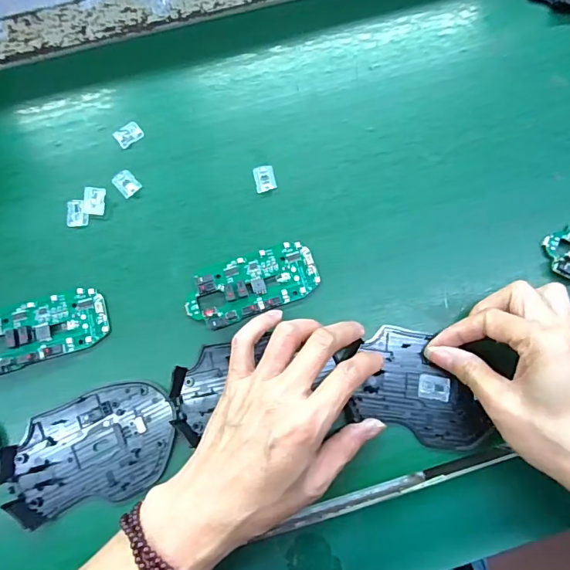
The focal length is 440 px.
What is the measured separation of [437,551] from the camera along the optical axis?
11.34 inches

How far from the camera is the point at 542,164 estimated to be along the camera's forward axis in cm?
34.8

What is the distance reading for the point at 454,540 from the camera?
0.954 ft

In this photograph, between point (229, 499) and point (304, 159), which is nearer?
point (229, 499)

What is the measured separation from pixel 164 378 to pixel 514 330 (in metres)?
0.23

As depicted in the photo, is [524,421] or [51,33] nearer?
[524,421]

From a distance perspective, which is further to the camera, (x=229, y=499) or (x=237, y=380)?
(x=237, y=380)

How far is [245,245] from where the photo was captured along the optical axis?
33.7 centimetres

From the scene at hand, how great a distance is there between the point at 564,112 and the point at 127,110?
0.35 m

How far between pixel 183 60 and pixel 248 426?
0.30m

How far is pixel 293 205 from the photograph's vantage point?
1.119 ft

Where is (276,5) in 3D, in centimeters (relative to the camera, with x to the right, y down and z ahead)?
(-0.7, -24.3, 38.2)

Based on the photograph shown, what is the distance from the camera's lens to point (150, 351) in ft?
1.04

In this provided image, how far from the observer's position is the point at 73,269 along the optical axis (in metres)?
0.33

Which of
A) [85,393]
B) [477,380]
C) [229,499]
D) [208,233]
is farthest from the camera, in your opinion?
[208,233]

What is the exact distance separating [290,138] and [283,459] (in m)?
0.24

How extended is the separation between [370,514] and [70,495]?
199mm

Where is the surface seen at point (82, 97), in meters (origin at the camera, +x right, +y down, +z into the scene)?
(-0.167, -0.155, 0.364)

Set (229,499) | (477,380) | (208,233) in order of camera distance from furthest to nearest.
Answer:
(208,233) → (477,380) → (229,499)

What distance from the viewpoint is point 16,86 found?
14.14 inches

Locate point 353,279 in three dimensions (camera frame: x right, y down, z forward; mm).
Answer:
(51, -4, 330)

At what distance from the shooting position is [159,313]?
32.5 centimetres

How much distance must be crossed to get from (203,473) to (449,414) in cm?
17.0
